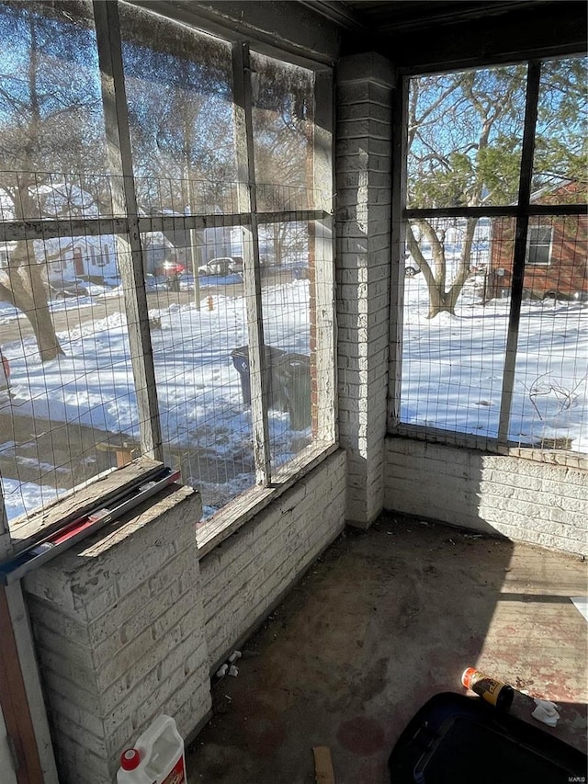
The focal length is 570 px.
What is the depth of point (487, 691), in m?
2.537
